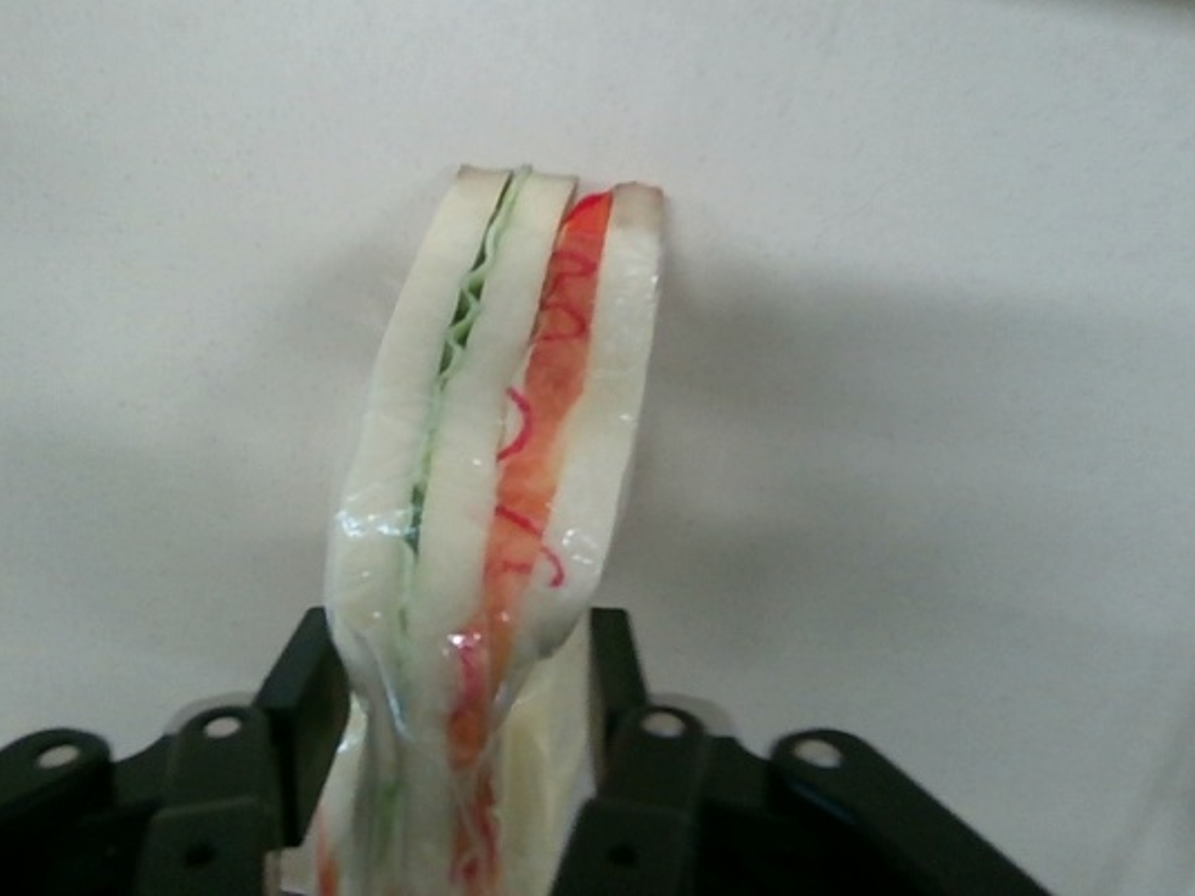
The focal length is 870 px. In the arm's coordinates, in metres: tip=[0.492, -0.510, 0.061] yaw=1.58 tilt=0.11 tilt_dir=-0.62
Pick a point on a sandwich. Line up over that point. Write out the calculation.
Sandwich: at (496, 494)
Where the gripper would land: (471, 648)
Error right in the picture: about 0.006 m
Error up in the picture: about 0.035 m
Picture right, in the arm's axes = (cos(yaw), sin(yaw)) = (cos(1.58), sin(1.58)) = (-0.009, 1.000)
Picture up, in the arm's axes = (-sin(yaw), cos(yaw)) = (-1.000, -0.009)
Move = error right * picture right + error up * picture up = 0.006 * (-0.009, 1.000) + 0.035 * (-1.000, -0.009) = (-0.035, 0.006) m
Target = tip + move = (0.492, -0.510) + (-0.035, 0.006) = (0.457, -0.504) m
Distance to move = sqrt((-0.035)^2 + 0.006^2) = 0.036 m
Lined up before moving (within 0.02 m)? 0.036 >= 0.02, so no
